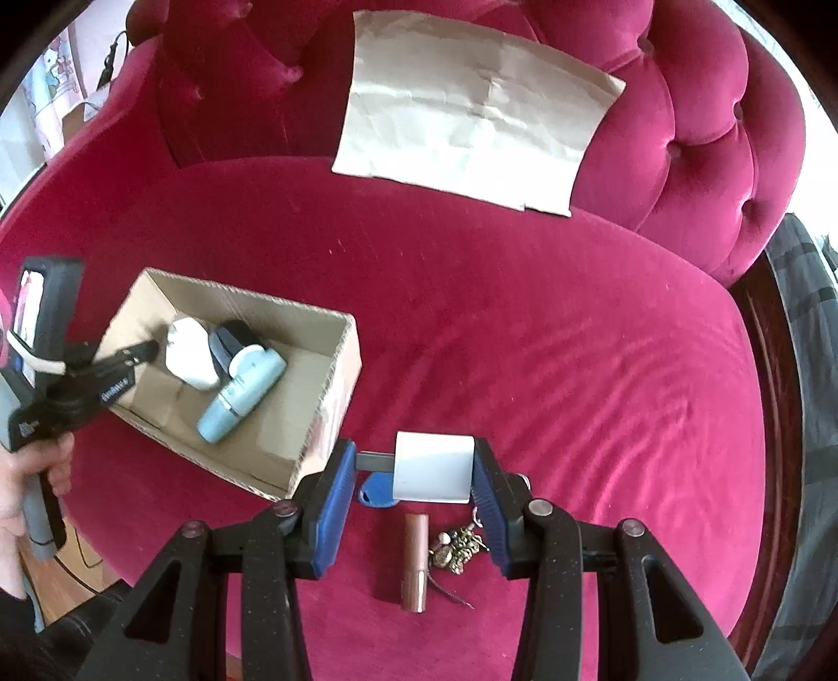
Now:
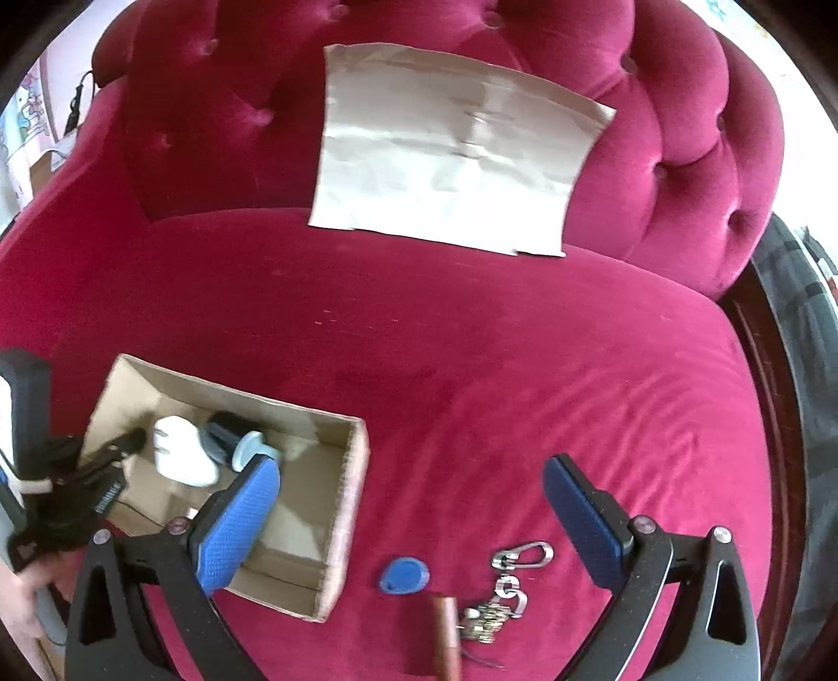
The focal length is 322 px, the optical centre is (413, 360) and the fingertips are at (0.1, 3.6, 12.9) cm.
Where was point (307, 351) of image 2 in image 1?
[317, 275]
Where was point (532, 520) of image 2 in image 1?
[514, 452]
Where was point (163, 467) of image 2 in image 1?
[170, 361]
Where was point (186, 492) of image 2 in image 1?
[188, 396]
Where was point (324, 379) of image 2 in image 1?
[329, 298]
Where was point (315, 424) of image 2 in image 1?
[312, 328]
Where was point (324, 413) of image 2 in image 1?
[321, 312]
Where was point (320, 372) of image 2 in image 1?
[326, 293]
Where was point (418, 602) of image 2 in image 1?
[392, 518]
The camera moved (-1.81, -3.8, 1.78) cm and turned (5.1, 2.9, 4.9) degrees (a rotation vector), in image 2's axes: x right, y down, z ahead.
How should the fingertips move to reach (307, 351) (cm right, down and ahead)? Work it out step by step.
Same point in image 1: (317, 275)
Lens distortion: too large to triangulate
Estimated depth ≈ 26.5 cm
Right of the camera ≈ -9.1 cm
Down from the camera ≈ -0.8 cm
From the fingertips = (right, down, depth) − fingertips = (-9.1, -0.8, 26.5) − (0.1, 3.6, 12.9) = (-9.2, -4.4, 13.6) cm
Between the fingers? no
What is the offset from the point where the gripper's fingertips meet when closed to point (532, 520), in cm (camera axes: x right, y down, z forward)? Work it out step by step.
Same point in image 1: (514, 452)
Lens distortion: too large to triangulate
Estimated depth ≈ 21.0 cm
Right of the camera ≈ 9.0 cm
Down from the camera ≈ 12.2 cm
From the fingertips = (right, down, depth) − fingertips = (9.0, 12.2, 21.0) − (0.1, 3.6, 12.9) = (8.9, 8.6, 8.1) cm
Between the fingers? no
